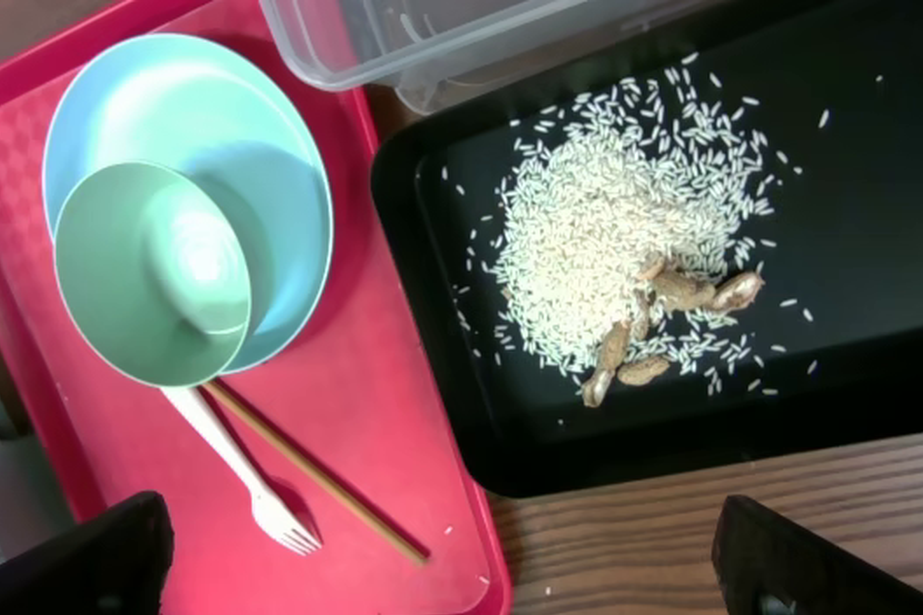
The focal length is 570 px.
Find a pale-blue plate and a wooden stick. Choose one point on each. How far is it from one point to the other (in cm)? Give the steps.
Pale-blue plate: at (170, 103), depth ≈ 31.1 cm
Wooden stick: at (294, 456), depth ≈ 35.3 cm
Difference in the image plane ≈ 21.3 cm
Depth difference = 35.3 - 31.1 = 4.2 cm
Straight-line distance = √(difference in the image plane² + depth difference²) = √(21.3² + 4.2²) = 21.7 cm
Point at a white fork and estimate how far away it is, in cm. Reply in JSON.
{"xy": [275, 518], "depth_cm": 36.9}
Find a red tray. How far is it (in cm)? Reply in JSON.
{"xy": [345, 390], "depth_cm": 33.6}
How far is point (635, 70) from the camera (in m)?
0.25
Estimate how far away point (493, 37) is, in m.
0.18
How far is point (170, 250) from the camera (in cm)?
33.8
